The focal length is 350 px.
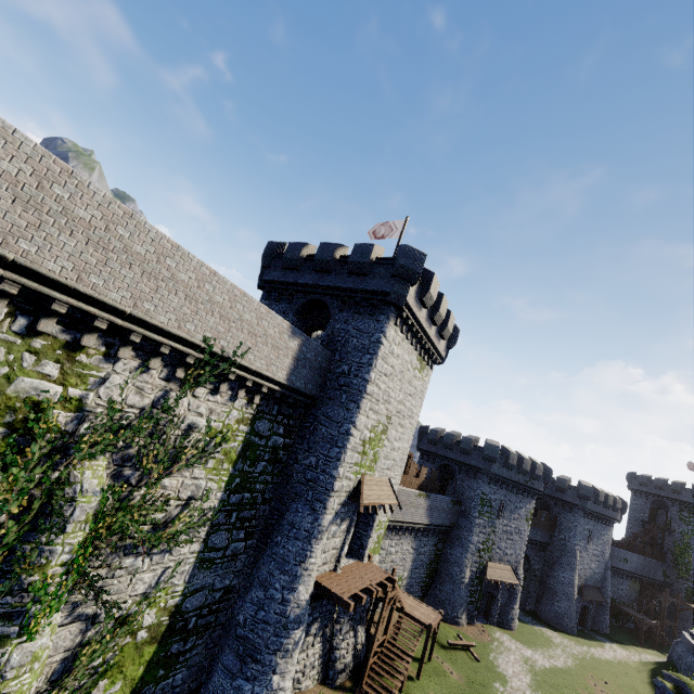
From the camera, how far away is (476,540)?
34.8 m

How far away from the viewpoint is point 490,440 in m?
36.6

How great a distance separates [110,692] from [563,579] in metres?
49.6

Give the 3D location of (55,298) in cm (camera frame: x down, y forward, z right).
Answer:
(-118, 850, -713)

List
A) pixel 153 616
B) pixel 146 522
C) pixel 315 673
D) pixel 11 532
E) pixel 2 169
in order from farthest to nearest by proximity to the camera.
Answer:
pixel 315 673
pixel 153 616
pixel 146 522
pixel 11 532
pixel 2 169

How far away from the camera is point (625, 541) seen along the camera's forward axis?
175 ft

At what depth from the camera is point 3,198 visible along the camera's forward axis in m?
7.40

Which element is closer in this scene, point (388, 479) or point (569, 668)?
point (388, 479)

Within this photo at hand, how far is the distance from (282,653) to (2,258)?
17183 mm

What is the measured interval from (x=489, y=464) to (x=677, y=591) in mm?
48180

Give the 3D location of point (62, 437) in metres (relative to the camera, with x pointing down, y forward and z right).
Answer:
(2.45, 9.39, -7.70)

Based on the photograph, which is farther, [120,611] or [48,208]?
[120,611]

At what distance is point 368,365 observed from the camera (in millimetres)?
17984

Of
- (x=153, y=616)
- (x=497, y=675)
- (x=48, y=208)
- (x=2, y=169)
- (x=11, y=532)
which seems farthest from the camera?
(x=497, y=675)

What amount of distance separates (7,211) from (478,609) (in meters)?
45.5

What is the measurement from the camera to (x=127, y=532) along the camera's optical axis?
11.1m

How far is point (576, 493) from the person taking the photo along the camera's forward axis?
45469 millimetres

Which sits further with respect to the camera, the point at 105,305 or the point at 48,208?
the point at 105,305

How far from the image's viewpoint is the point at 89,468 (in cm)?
1002

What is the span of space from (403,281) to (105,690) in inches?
788

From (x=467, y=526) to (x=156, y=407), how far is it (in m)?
33.8

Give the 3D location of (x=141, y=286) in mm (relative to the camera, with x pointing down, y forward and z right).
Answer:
(-1743, 10047, -5950)

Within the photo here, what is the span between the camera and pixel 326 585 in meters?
16.2
